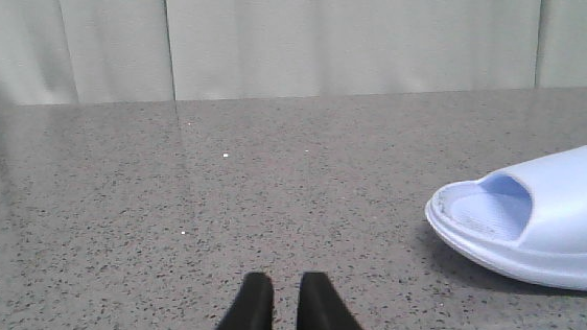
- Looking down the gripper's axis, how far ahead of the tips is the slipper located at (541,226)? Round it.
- 13 centimeters
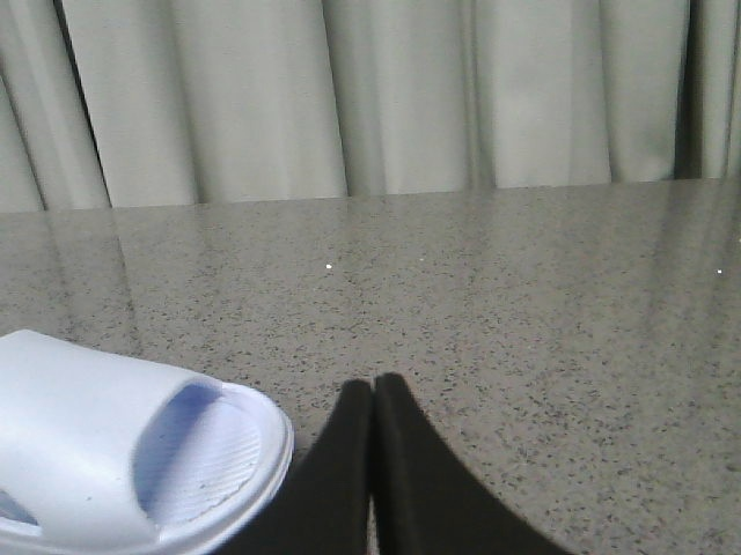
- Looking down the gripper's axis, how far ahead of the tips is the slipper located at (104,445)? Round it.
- 6 centimeters
